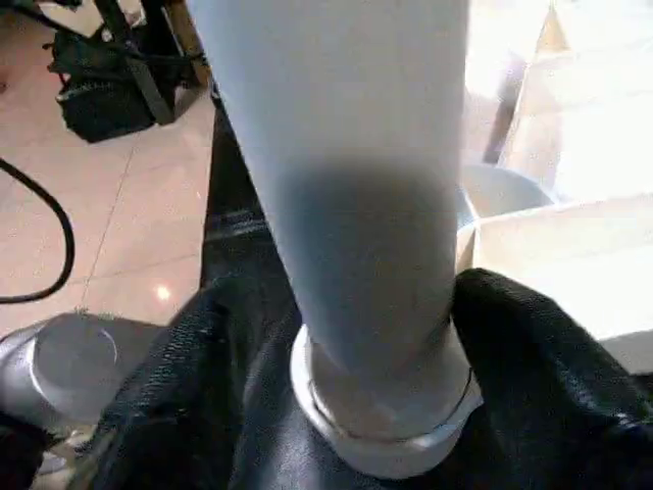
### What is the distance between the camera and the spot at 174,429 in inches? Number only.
2

